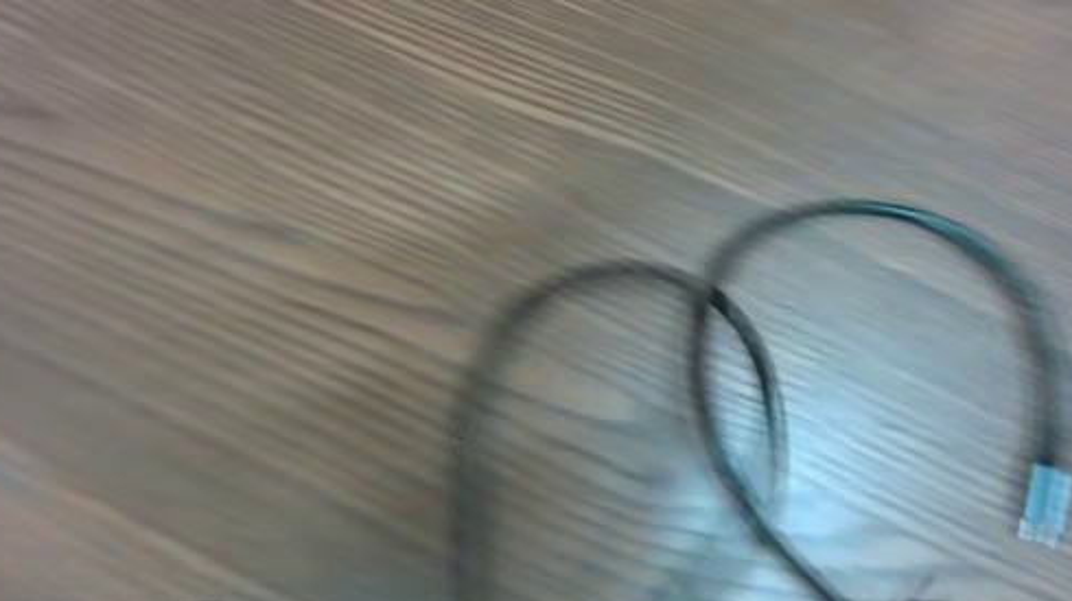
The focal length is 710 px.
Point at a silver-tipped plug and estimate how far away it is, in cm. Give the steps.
Location: (1053, 484)
Endpoints: (1040, 543), (1055, 468)
Size in pixels = √((1055 - 1040)² + (543 - 468)²) = 76 px
Physical size ≈ 2.9 cm
Distance = focal length × physical size / size in pixels = 710 × 2.9 / 76 = 27.1 cm
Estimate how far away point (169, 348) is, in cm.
27.0
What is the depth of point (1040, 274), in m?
0.269
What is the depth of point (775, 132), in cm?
27.3
